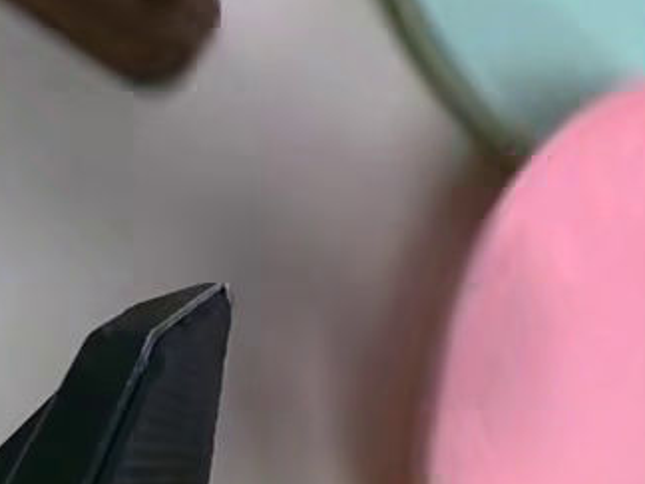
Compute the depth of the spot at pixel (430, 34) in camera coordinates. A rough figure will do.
The spot at pixel (430, 34) sits about 205 mm away.

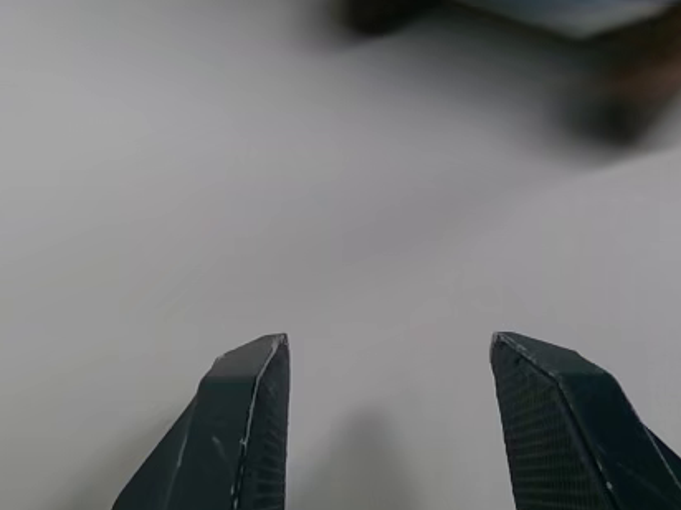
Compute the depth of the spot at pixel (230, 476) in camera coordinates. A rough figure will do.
The spot at pixel (230, 476) sits about 64 mm away.

